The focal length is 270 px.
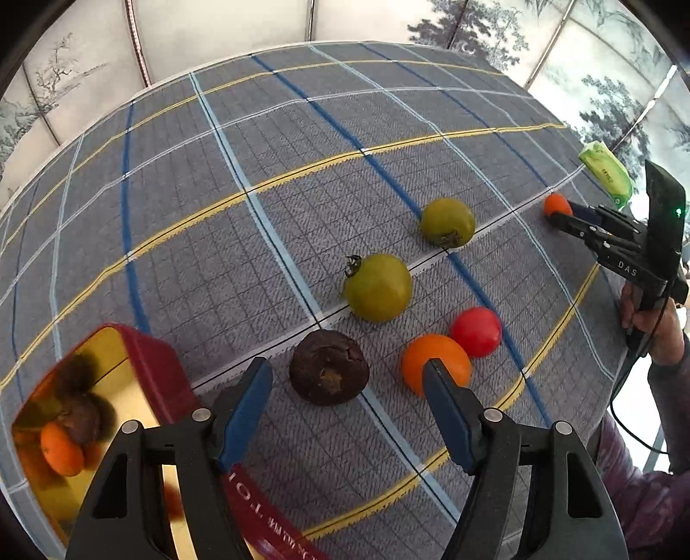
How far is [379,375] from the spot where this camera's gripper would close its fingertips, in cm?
2.6

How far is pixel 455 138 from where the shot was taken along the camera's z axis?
0.780 ft

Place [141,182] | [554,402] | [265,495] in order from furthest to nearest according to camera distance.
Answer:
[141,182]
[554,402]
[265,495]

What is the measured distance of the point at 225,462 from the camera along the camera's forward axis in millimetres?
59

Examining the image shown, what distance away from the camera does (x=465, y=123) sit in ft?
0.84

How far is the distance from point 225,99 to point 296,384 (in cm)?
31.2

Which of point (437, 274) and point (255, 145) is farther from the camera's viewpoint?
point (255, 145)

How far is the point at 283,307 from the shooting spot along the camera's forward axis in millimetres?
150

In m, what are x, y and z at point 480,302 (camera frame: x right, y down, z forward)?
(0.093, 0.007, 0.168)

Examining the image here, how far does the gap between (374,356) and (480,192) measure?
17.8cm

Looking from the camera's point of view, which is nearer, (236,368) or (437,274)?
(236,368)

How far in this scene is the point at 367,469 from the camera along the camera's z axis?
0.403 feet

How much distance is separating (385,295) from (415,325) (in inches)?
1.55

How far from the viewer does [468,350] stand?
13.8 cm

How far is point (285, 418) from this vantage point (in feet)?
0.42

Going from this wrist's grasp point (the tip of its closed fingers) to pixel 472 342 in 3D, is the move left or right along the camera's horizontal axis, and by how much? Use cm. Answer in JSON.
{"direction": "right", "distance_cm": 7.2}

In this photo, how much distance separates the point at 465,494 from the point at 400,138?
297mm

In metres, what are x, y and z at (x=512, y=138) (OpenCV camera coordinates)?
(0.231, -0.214, 0.270)

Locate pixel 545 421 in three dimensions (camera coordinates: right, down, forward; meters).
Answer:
(0.151, 0.098, 0.140)

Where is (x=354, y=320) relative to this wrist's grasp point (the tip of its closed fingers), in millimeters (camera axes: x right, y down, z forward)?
(5, -18, 22)

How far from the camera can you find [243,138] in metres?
0.20

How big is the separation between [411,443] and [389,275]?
0.10 m

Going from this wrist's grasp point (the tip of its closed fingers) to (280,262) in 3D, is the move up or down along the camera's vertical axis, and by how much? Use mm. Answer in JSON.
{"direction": "up", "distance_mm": 53}

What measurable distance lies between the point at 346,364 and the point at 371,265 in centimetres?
5.0

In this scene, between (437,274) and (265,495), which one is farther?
(437,274)

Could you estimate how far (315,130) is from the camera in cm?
21.1

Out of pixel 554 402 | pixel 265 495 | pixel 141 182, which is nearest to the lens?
pixel 265 495
